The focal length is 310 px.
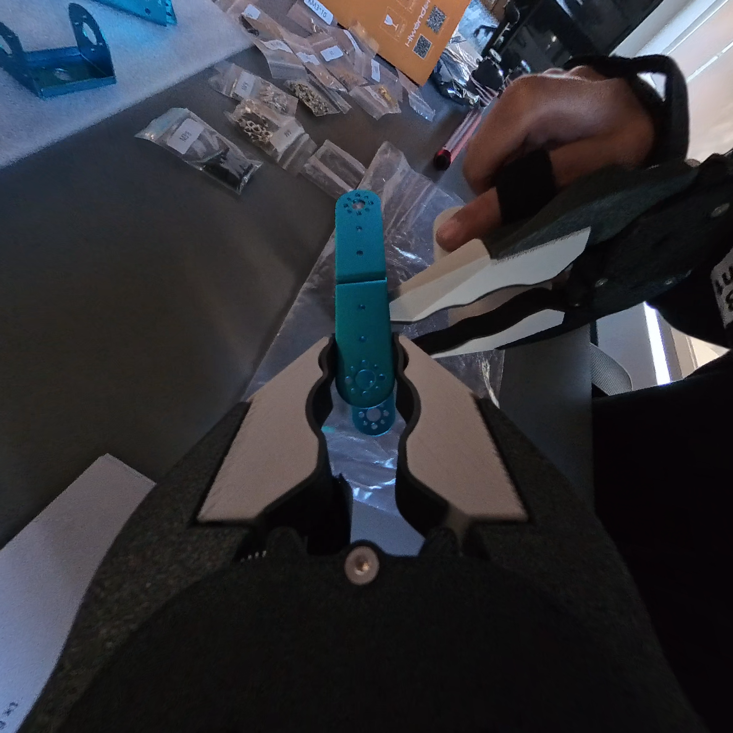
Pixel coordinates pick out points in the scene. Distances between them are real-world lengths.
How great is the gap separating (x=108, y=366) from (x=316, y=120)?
258 millimetres

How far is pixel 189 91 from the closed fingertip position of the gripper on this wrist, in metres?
0.217

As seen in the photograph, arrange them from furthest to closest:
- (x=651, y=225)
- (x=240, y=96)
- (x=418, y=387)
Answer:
(x=240, y=96) > (x=651, y=225) > (x=418, y=387)

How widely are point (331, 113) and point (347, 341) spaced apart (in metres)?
0.264

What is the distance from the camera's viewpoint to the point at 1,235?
5.22 inches

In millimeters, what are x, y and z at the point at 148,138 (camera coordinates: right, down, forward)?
(-129, -134, 182)

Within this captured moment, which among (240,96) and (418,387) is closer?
(418,387)

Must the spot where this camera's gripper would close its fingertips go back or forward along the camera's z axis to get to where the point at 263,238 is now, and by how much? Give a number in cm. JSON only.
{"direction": "forward", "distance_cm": 4.4}

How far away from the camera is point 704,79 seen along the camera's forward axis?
2.758m

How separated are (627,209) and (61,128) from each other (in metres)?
0.268

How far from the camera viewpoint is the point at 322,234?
0.729 ft

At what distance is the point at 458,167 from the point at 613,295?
0.921 ft

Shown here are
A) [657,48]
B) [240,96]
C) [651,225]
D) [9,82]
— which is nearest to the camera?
[651,225]

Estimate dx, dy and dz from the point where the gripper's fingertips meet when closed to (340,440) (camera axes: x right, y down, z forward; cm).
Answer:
(-1.5, 5.6, 2.1)

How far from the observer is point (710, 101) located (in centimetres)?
258.0

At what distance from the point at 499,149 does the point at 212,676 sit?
20.0cm

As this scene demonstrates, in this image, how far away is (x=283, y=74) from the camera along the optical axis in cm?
25.9

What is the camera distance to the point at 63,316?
0.437 ft

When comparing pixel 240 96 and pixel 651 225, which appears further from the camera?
pixel 240 96

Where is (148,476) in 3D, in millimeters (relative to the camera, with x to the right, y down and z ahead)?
(-91, 46, 128)

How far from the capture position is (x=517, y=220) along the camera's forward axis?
0.449ft

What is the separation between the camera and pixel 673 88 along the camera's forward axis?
0.440 feet

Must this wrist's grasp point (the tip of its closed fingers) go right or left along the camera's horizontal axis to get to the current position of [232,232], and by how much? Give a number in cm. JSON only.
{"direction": "left", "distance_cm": 8.2}

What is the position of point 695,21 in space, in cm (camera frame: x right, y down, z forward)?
(339.2, -355.7, 317.5)

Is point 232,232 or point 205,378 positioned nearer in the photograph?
point 205,378

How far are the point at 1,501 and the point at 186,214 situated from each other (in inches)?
6.03

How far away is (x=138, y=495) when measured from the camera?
0.124m
